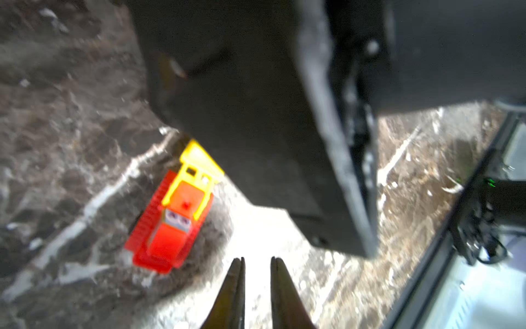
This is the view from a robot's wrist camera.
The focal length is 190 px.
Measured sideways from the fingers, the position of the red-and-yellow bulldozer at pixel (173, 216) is 41 millimeters left.
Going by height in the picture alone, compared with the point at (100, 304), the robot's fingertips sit higher.
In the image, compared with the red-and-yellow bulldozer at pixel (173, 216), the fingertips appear lower.
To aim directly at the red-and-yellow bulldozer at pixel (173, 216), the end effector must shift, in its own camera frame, up.
